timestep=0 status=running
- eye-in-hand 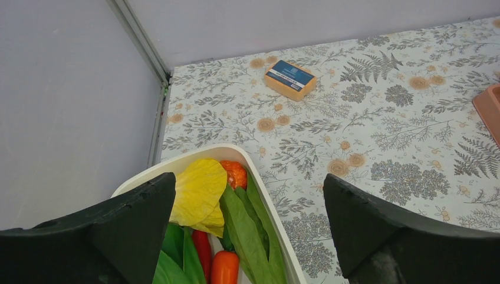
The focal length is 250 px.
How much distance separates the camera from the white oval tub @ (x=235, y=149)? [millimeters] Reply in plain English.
The distance from the camera to the white oval tub @ (x=235, y=149) is 461 mm.
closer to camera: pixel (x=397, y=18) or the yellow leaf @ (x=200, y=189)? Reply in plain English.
Looking at pixel (x=397, y=18) and the yellow leaf @ (x=200, y=189), the camera sits closer to the yellow leaf @ (x=200, y=189).
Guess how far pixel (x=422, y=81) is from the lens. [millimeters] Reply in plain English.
The photo places pixel (x=422, y=81) at a depth of 569 mm.
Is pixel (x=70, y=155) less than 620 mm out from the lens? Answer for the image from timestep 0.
Yes.
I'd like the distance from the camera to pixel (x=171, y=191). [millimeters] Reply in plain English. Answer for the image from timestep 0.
Seen from the camera, pixel (x=171, y=191) lies at a depth of 140 mm.
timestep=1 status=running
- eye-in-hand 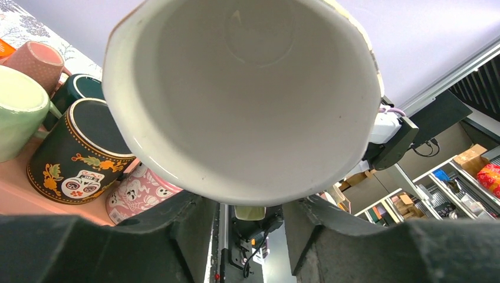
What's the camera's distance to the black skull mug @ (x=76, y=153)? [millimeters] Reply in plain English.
The black skull mug @ (x=76, y=153) appears at a camera distance of 297 mm.
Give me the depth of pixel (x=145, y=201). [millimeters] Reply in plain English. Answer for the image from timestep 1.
The distance from the camera to pixel (x=145, y=201) is 355 mm.
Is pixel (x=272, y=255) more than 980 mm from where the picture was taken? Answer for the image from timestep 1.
No.
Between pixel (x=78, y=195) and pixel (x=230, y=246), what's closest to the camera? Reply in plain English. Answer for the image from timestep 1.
Out of pixel (x=78, y=195) and pixel (x=230, y=246), closest to the camera is pixel (x=78, y=195).
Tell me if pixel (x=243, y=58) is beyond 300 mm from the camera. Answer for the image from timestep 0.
Yes.
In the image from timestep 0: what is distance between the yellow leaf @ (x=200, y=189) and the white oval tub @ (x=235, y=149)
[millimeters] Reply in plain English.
The straight-line distance between the yellow leaf @ (x=200, y=189) and the white oval tub @ (x=235, y=149) is 97 mm.
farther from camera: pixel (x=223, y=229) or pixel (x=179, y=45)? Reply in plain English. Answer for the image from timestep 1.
Of the pair pixel (x=223, y=229) and pixel (x=179, y=45), the one farther out is pixel (x=223, y=229).
